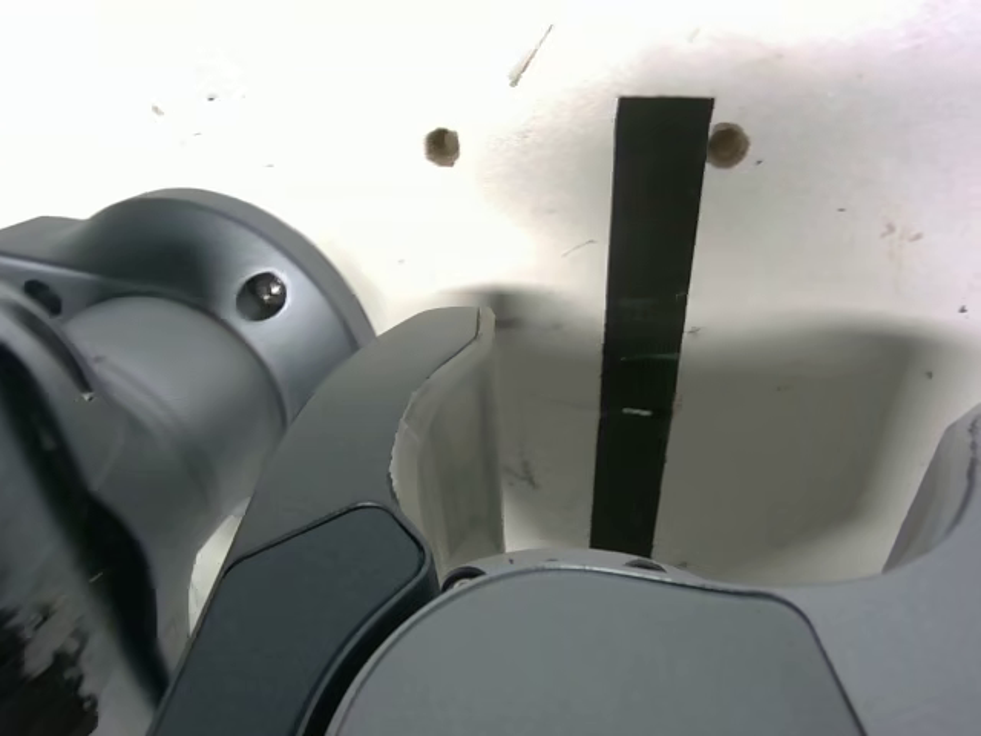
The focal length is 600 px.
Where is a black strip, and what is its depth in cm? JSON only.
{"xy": [662, 134], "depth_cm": 13.1}
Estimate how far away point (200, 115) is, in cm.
15.3
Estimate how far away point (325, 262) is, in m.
0.164
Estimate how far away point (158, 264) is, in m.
0.155
